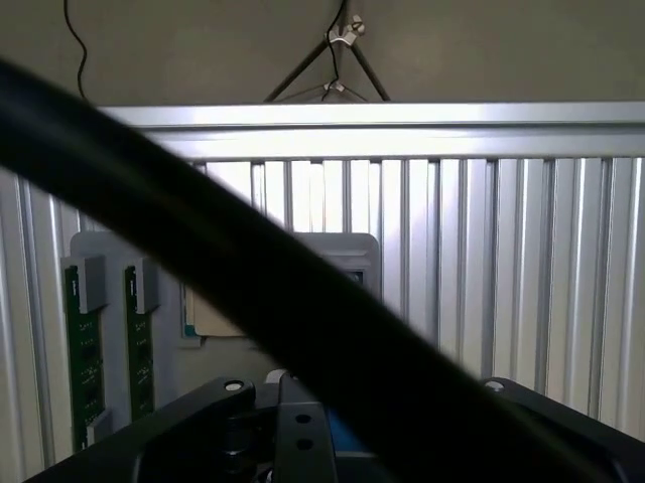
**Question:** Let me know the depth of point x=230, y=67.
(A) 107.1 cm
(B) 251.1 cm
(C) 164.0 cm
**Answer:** A

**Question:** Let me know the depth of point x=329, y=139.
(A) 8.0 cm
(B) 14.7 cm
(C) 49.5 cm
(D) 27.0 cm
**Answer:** D

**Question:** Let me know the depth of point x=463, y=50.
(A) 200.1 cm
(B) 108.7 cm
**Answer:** B

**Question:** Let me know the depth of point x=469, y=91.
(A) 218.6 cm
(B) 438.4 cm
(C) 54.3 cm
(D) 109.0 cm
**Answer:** D

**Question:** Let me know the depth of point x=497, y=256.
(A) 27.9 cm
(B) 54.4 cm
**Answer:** A

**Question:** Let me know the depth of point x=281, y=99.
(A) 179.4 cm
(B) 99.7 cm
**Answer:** B

